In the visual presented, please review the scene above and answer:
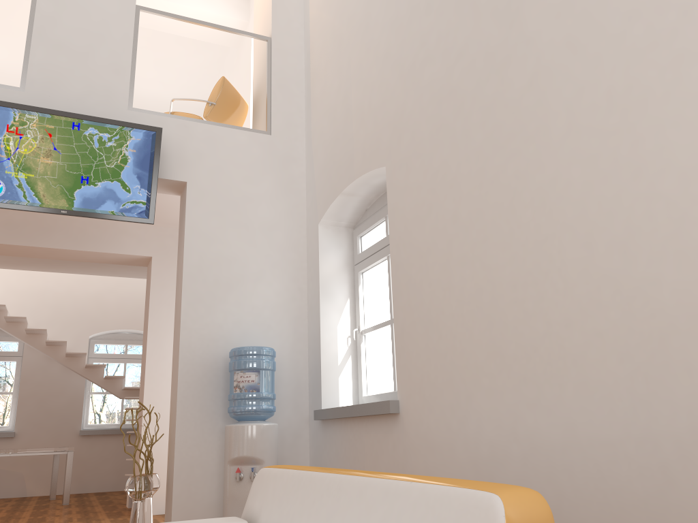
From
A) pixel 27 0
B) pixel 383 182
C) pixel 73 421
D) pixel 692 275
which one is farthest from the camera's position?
pixel 73 421

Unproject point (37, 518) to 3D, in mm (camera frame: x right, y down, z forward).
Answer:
(-3481, 2879, 6763)

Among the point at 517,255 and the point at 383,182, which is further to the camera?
the point at 383,182

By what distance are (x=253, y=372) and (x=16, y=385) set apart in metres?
7.49

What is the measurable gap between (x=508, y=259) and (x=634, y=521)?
1251 millimetres

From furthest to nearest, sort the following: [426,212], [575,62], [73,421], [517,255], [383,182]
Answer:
[73,421]
[383,182]
[426,212]
[517,255]
[575,62]

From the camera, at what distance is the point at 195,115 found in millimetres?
5569

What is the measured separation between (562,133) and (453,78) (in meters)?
1.06

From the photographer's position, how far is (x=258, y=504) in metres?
2.91

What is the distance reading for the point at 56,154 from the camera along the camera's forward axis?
15.7 feet

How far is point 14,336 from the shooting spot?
9543mm

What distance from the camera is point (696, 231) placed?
2.06m

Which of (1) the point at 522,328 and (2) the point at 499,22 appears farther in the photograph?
(2) the point at 499,22

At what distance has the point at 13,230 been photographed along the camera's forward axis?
692 centimetres

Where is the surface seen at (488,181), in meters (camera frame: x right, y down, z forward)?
(0.73, -0.42, 3.17)

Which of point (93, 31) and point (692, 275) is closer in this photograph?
point (692, 275)

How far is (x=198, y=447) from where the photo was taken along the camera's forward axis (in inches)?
189

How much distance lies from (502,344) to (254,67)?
13.7 ft

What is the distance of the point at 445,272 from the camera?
3.47m

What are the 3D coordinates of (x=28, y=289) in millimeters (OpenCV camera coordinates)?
(-5508, 475, 10403)

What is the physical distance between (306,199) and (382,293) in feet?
3.83

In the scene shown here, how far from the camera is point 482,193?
3202mm

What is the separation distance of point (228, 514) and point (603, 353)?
3.19 meters
